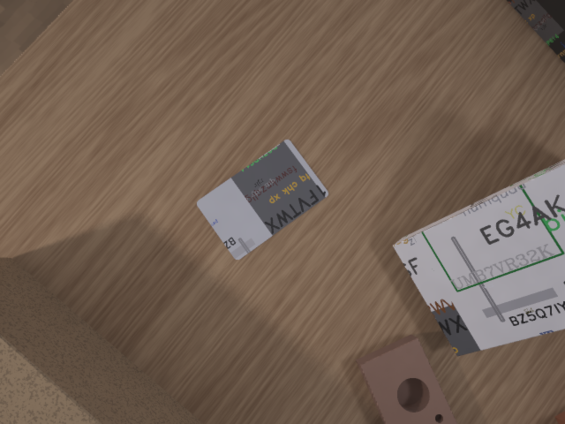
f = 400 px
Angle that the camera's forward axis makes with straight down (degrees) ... 7°
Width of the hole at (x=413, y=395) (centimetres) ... 2.2 centimetres
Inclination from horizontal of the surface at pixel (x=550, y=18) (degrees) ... 90°
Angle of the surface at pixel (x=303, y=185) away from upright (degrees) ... 90°
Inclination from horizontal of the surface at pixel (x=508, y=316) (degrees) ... 40°
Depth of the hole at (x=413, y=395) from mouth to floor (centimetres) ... 1.3 centimetres
